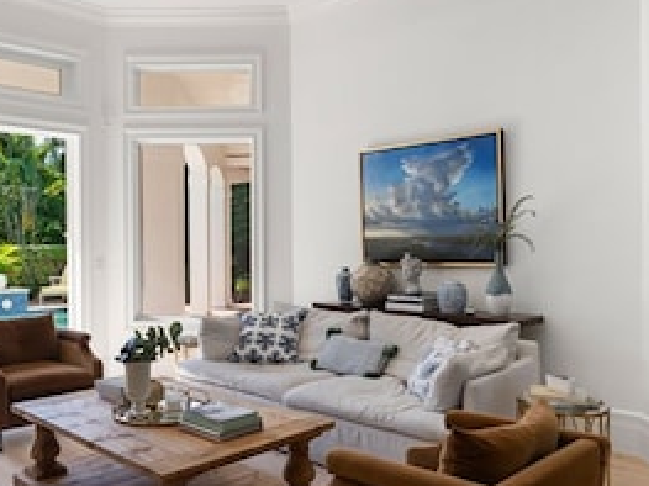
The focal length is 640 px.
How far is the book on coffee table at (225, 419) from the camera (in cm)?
305.5
